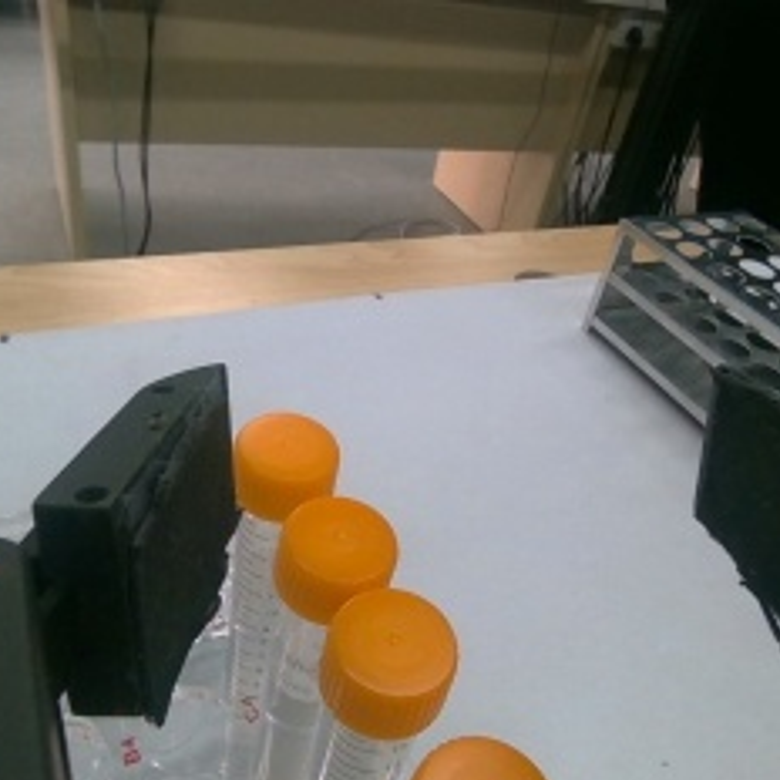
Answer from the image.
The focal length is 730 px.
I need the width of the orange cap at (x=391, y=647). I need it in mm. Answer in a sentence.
The orange cap at (x=391, y=647) has a width of 19 mm.
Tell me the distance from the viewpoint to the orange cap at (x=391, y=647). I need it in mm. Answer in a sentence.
The depth of the orange cap at (x=391, y=647) is 111 mm.
